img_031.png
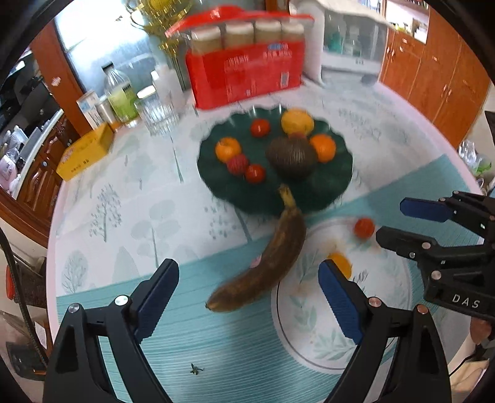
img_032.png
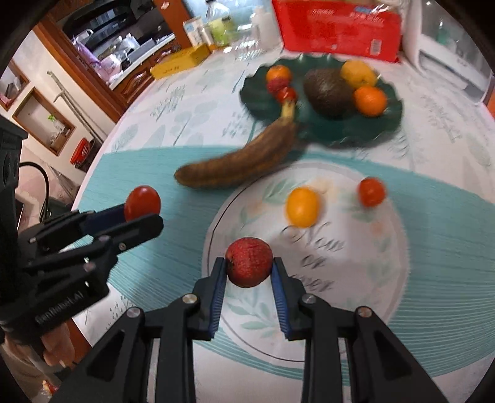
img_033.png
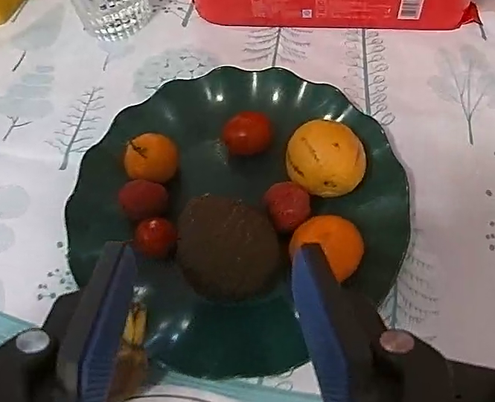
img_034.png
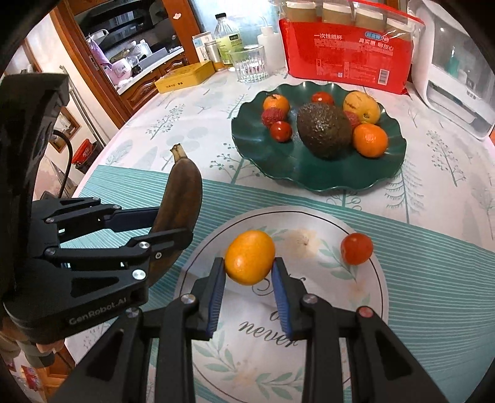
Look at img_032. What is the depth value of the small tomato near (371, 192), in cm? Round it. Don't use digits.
Fourteen centimetres.
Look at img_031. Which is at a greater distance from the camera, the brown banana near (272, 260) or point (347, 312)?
The brown banana near (272, 260).
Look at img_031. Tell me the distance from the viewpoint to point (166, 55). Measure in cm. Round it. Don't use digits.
Thirty-eight centimetres.
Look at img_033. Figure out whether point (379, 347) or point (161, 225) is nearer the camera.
Point (379, 347).
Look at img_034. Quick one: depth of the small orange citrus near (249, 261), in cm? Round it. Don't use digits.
Eleven centimetres.
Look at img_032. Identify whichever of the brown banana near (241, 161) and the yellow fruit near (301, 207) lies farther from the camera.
The brown banana.
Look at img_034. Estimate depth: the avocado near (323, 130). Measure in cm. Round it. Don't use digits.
Seventeen centimetres.
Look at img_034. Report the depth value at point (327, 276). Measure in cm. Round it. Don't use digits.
Fifteen centimetres.
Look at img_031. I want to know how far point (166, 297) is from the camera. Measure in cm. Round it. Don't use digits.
Nine centimetres.
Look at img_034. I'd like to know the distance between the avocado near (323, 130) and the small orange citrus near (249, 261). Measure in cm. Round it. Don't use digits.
Fifteen centimetres.
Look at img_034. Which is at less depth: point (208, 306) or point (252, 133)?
Point (208, 306).
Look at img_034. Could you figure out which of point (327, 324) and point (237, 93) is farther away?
Point (237, 93).
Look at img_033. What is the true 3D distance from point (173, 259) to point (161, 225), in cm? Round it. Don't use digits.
Three centimetres.
